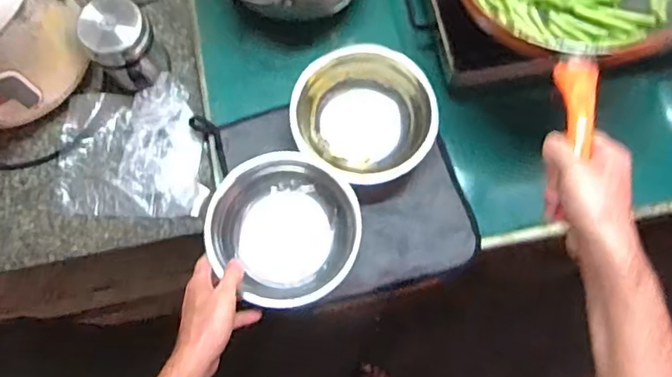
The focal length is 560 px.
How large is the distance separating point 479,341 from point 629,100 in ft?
2.311

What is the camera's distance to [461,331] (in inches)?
58.26

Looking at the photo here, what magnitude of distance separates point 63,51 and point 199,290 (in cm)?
38.1

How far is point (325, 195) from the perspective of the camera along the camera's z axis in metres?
0.719

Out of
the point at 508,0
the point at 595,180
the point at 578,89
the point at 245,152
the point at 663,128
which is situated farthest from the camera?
the point at 663,128

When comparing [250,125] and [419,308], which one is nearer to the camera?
[250,125]

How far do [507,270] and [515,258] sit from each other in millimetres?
36

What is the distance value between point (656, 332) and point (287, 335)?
1176 mm

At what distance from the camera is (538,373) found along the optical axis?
1395 millimetres

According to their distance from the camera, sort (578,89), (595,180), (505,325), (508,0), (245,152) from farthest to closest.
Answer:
(505,325)
(245,152)
(508,0)
(578,89)
(595,180)

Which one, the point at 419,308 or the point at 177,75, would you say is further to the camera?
the point at 419,308

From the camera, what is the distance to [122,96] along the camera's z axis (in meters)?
0.802

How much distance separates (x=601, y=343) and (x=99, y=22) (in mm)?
661

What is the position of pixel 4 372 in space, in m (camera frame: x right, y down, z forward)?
(-0.935, 0.520, 1.582)

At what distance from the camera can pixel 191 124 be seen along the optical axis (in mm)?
792

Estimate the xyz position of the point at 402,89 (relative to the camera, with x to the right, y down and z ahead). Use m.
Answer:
(0.088, -0.132, 0.744)

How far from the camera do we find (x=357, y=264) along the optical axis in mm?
728

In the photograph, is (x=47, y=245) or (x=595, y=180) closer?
(x=595, y=180)

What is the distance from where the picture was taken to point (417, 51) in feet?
2.886

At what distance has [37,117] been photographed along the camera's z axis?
0.787 m

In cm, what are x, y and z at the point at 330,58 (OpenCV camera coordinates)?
(-0.7, -17.0, 73.6)

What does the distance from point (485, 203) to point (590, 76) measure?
1.172 feet

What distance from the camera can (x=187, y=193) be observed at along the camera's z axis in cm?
78.0
